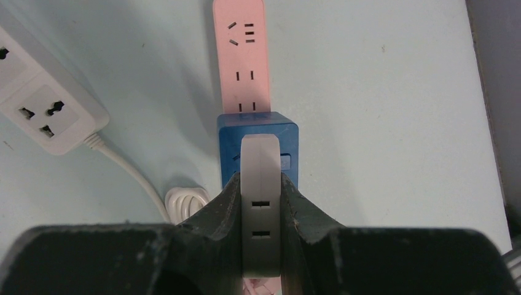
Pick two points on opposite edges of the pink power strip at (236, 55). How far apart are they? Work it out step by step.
True span ~ 4.4 cm
Edge pixels: (218, 57), (267, 54)
Span in pixels = sqrt((267 - 218)**2 + (57 - 54)**2) = 49 px
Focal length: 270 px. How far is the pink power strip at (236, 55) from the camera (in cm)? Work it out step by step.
Distance from the camera = focal length * true span / span in pixels = 270 * 4.4 / 49 = 24.2 cm
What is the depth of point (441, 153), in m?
0.34
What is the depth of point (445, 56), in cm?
30.2
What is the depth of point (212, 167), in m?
0.28
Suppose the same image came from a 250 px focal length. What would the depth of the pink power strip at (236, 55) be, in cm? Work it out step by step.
Distance from the camera = focal length * true span / span in pixels = 250 * 4.4 / 49 = 22.4 cm
